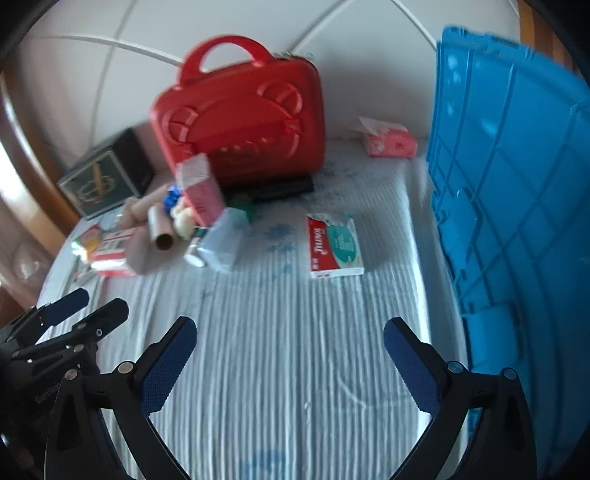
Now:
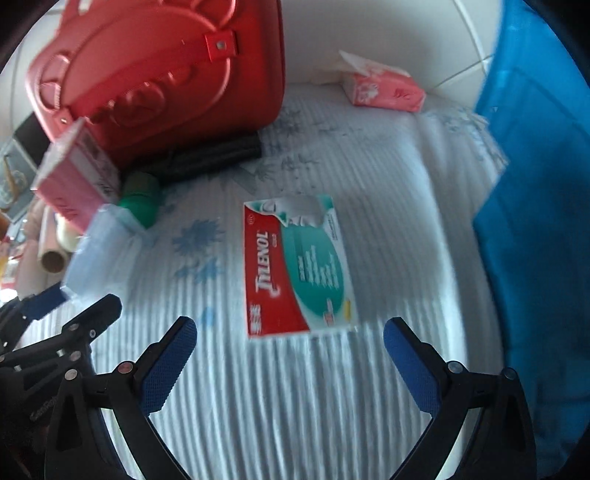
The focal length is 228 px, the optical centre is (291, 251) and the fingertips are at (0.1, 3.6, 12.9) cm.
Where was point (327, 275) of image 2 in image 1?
[348, 246]
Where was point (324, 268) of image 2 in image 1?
[347, 243]
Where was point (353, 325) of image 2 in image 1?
[360, 268]
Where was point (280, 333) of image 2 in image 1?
[327, 270]
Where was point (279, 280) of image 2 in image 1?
[326, 248]
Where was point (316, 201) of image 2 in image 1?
[343, 215]
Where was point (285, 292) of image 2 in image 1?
[329, 252]
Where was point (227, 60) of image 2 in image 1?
[295, 135]
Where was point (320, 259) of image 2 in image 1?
[345, 239]
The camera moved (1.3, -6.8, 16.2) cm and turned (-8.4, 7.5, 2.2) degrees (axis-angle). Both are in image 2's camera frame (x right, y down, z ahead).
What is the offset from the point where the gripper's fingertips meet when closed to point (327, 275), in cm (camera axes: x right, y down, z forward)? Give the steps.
Match in image 1: (348, 246)
Lens distortion: small
Without the rotation = (348, 246) rotated by (8.4, -7.5, -2.2) degrees = (317, 211)
Shift in y = 211 - 275 = -64 px
Pixels from centre = 211 - 251 = -40 px
Depth = (focal length * move down - pixels from centre * move ahead) / shift = (228 * (-6.8) - (-40) * 16.2) / (-64) = (-1550.4 - (-648)) / (-64) = -902.4 / (-64) = 14.1 cm
Right of the camera = (x - centre x) * depth / focal length = (327 - 291) * 14.1 / 228 = 2.2 cm
Down from the camera = (y - centre y) * depth / focal length = (275 - 251) * 14.1 / 228 = 1.5 cm
Offset = (right, down, depth) - fingertips = (2.2, 1.5, 14.1) - (0.1, 3.6, 12.9) = (2.1, -2.1, 1.2) cm
Between the fingers? no
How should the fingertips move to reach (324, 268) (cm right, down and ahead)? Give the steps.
Match in image 1: (347, 243)
Lens distortion: small
Without the rotation = (347, 243) rotated by (8.4, -7.5, -2.2) degrees = (316, 208)
Shift in y = 208 - 268 = -60 px
Pixels from centre = 208 - 251 = -43 px
Depth = (focal length * move down - pixels from centre * move ahead) / shift = (228 * (-6.8) - (-43) * 16.2) / (-60) = (-1550.4 - (-696.6)) / (-60) = -853.8 / (-60) = 14.2 cm
Right of the camera = (x - centre x) * depth / focal length = (324 - 291) * 14.2 / 228 = 2.1 cm
Down from the camera = (y - centre y) * depth / focal length = (268 - 251) * 14.2 / 228 = 1.1 cm
Offset = (right, down, depth) - fingertips = (2.1, 1.1, 14.2) - (0.1, 3.6, 12.9) = (2.0, -2.5, 1.3) cm
Between the fingers? no
